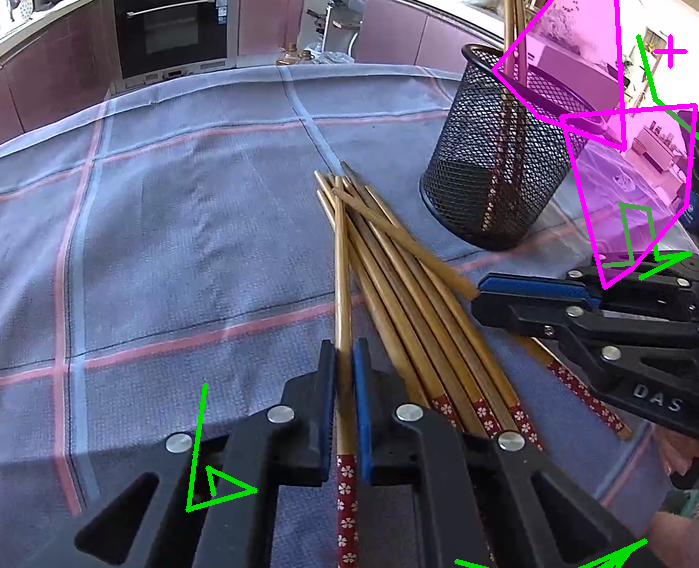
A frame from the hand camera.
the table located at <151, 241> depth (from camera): 14.6cm
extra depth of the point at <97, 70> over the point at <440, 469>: 119.4cm
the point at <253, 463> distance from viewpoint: 6.4cm
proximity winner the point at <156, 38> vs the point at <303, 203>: the point at <303, 203>
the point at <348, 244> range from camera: 16.7cm
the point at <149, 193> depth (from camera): 16.2cm
